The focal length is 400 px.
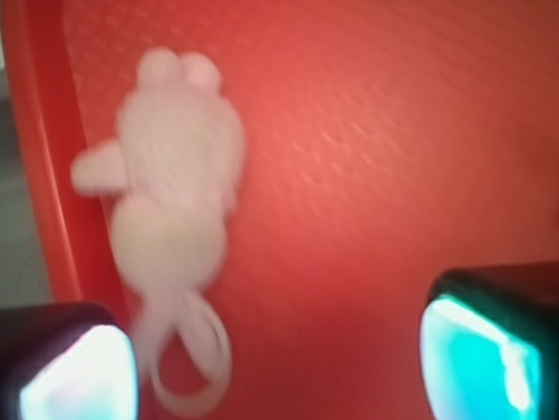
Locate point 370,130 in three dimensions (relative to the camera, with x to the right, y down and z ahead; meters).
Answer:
(0.035, -0.030, 0.149)

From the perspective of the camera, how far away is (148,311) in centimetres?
12.0

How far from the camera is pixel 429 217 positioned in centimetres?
14.8

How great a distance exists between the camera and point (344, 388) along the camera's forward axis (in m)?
0.14

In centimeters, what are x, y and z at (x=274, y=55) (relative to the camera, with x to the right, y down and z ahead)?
(-0.2, -5.9, 15.0)

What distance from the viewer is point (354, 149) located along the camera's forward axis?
149 millimetres

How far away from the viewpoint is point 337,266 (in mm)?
147

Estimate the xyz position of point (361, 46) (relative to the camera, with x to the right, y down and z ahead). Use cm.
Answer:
(3.2, -6.4, 15.0)

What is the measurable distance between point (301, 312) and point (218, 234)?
45mm

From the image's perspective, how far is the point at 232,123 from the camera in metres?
0.13

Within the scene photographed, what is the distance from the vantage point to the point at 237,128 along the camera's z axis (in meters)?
0.13

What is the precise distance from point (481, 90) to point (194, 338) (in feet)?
0.46

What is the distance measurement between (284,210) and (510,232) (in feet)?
0.28

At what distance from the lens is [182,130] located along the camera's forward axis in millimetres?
120

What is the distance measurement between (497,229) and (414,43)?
79 mm

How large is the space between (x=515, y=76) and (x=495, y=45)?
15 millimetres

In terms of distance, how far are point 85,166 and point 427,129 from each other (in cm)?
12.0

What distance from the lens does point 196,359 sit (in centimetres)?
13.3
